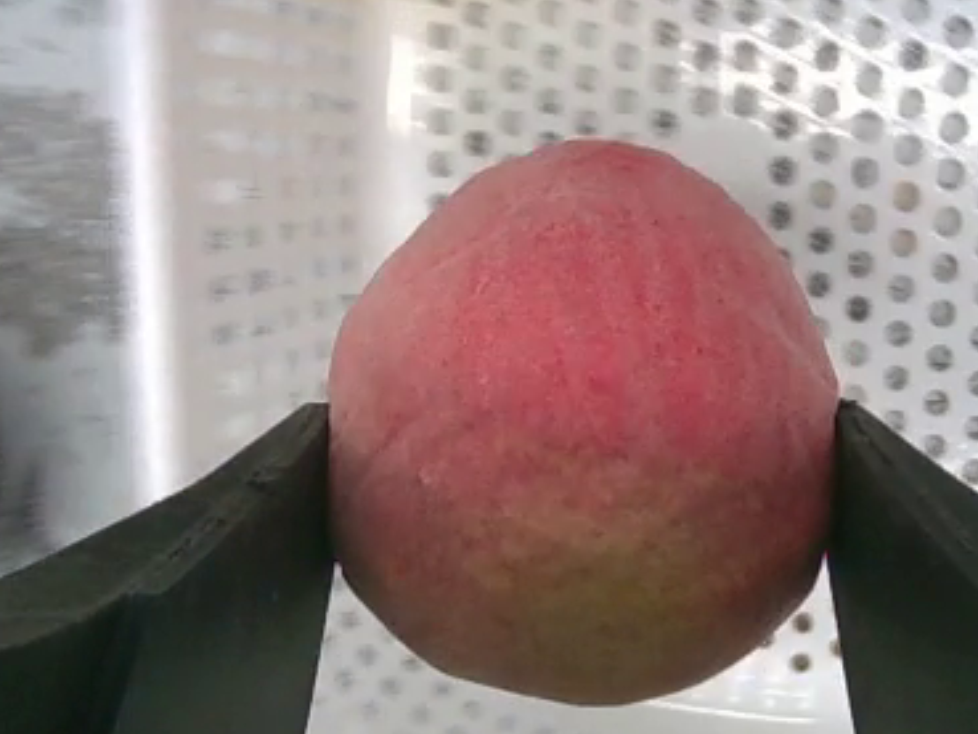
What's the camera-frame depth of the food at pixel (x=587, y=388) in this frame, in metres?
0.121 metres
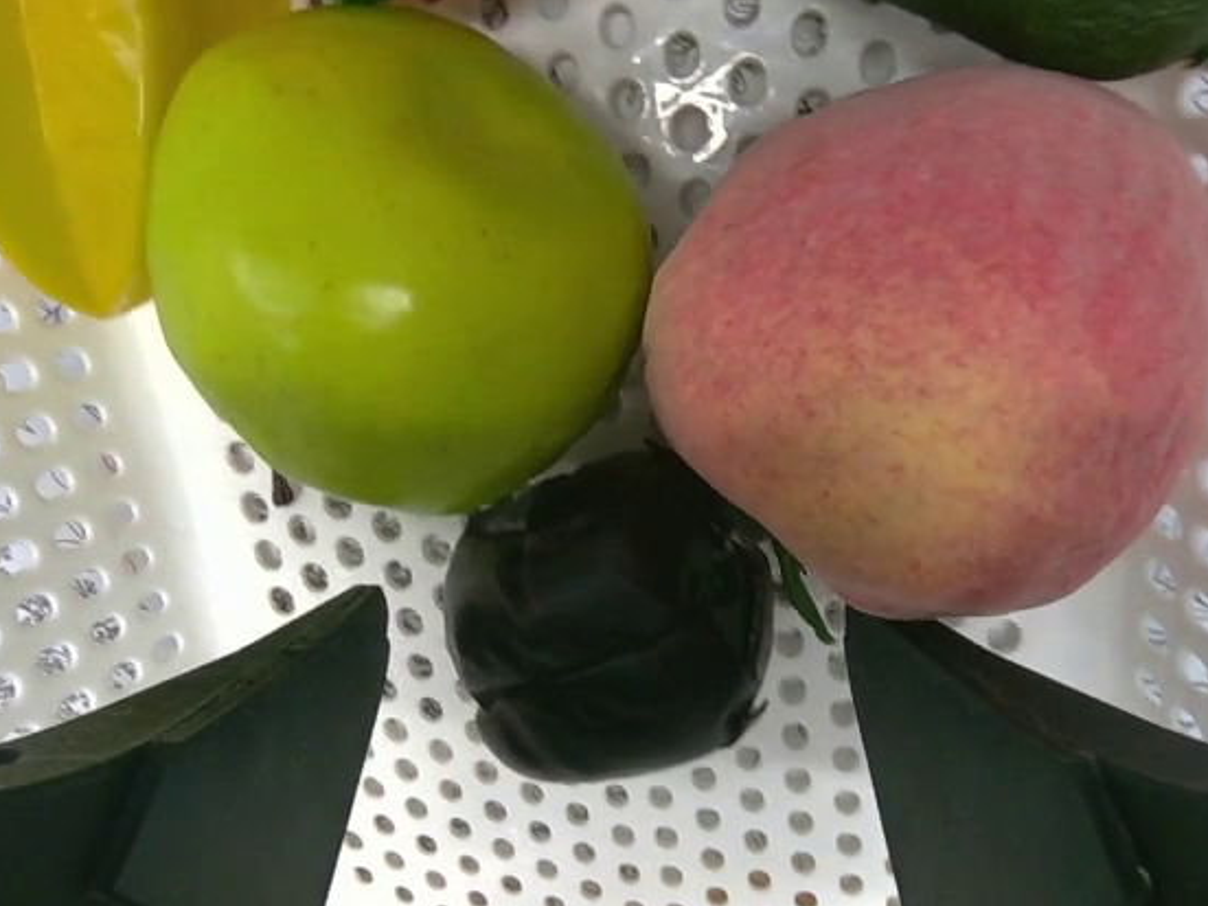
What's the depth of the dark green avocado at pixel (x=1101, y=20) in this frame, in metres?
0.101 metres
